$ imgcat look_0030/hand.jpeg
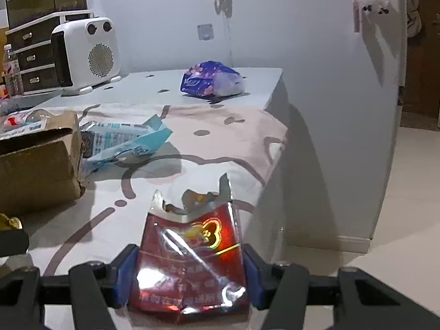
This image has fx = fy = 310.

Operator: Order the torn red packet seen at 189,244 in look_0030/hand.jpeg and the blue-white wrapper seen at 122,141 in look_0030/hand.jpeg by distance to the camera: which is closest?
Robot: torn red packet
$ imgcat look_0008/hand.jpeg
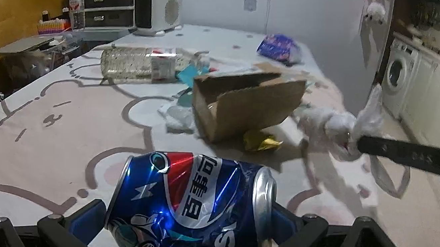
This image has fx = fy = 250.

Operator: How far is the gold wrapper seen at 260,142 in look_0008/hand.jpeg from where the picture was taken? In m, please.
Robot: 0.301
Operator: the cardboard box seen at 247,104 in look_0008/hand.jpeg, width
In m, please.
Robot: 0.078
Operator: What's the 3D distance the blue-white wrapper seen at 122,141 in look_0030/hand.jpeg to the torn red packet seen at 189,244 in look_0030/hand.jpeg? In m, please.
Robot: 0.255
